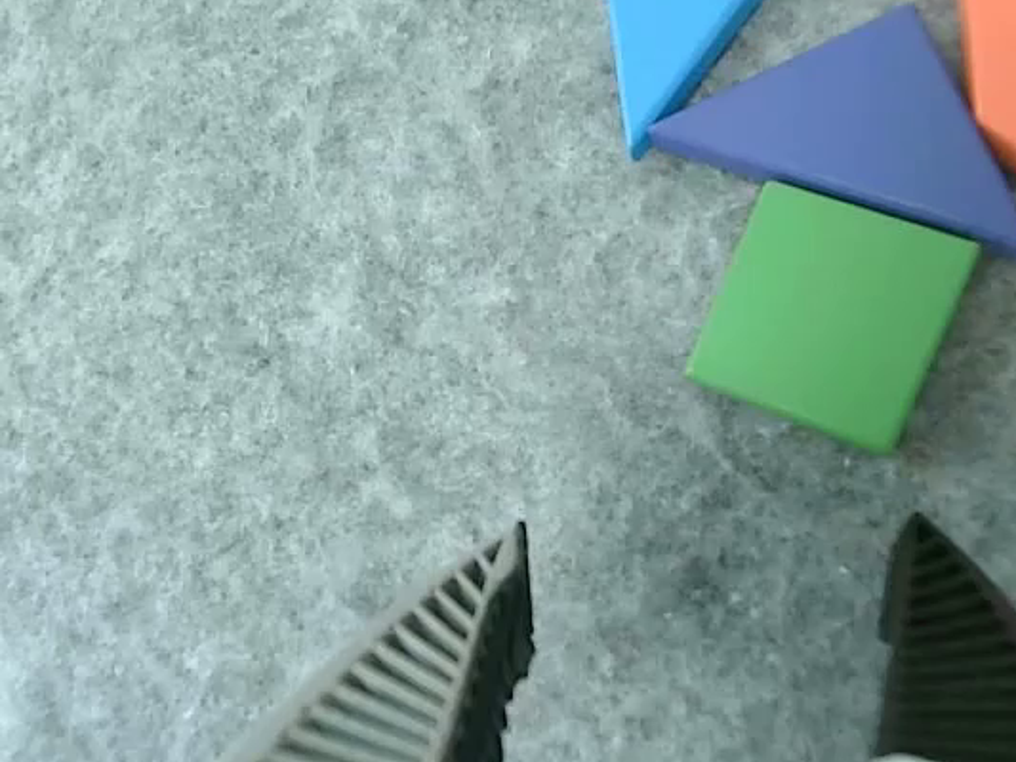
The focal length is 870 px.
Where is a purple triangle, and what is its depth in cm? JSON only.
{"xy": [858, 120], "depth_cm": 12.5}
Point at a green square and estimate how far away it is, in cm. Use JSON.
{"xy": [833, 311], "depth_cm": 12.2}
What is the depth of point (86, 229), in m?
0.172
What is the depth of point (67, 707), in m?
0.158
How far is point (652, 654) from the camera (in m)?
0.132
